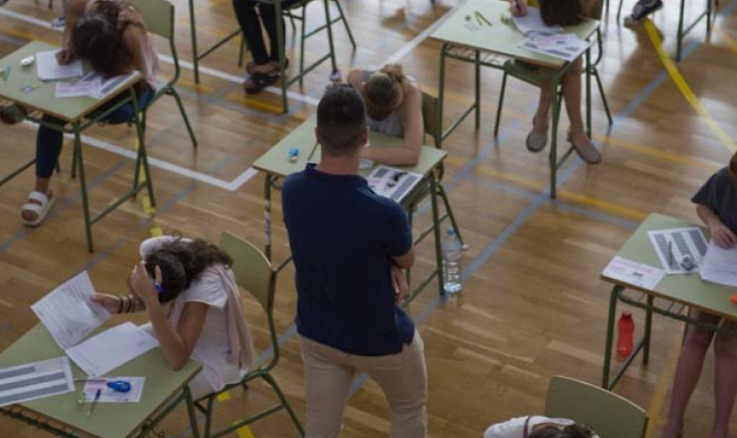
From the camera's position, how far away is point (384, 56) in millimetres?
8178

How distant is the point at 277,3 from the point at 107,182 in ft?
4.93

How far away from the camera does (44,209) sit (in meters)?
6.71

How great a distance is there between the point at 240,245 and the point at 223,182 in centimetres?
214

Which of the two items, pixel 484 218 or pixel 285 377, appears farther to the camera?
pixel 484 218

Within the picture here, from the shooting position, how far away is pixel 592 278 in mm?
6126

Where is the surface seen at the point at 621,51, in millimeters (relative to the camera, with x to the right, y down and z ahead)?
(1733, -1143, 8174)

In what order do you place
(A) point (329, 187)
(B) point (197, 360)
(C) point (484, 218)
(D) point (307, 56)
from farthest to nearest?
(D) point (307, 56), (C) point (484, 218), (B) point (197, 360), (A) point (329, 187)

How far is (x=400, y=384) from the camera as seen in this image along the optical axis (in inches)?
168

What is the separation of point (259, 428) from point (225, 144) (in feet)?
8.23

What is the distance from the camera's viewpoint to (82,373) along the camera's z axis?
14.3ft

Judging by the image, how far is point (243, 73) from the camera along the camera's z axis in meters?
8.14

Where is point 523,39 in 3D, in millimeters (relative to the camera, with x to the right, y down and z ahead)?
(862, -999, 6640)

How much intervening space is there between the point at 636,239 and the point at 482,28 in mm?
2151

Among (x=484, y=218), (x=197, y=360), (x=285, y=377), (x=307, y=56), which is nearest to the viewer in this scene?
(x=197, y=360)

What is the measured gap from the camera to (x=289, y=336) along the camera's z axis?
5.83m

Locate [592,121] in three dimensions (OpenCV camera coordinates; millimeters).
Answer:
(1383, -605, 7394)

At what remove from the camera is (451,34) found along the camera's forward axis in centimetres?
671

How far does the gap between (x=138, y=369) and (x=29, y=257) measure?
2289mm

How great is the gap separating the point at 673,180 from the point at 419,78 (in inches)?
74.9

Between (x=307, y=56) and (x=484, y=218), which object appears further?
(x=307, y=56)

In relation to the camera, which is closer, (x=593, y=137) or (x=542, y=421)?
(x=542, y=421)

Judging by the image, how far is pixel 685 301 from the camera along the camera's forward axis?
15.2 feet
